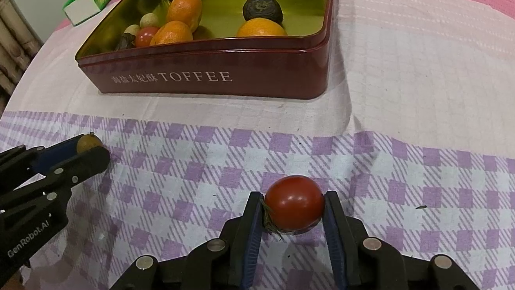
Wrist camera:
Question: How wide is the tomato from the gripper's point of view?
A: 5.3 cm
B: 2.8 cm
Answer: B

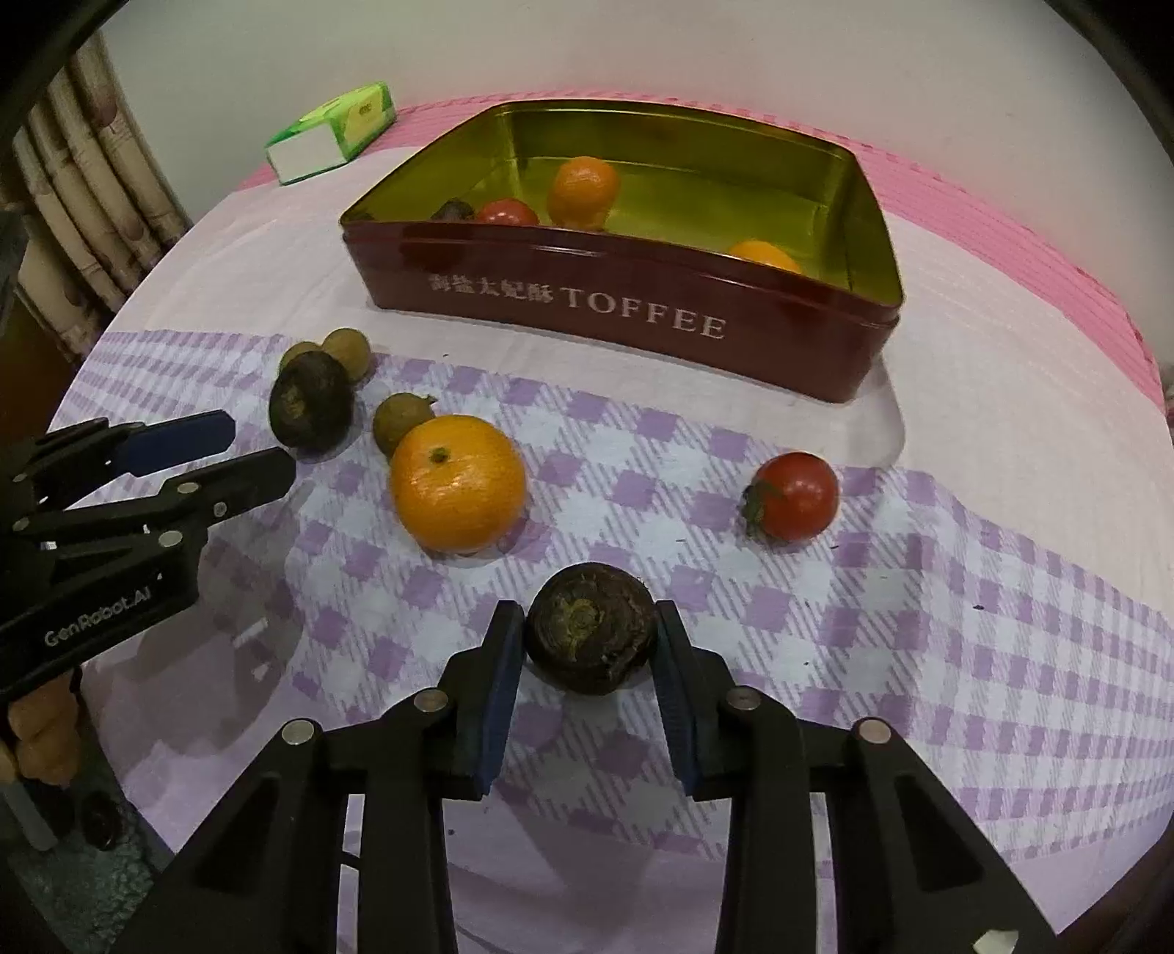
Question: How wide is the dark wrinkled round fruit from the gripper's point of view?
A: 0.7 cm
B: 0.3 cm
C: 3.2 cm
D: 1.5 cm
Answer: C

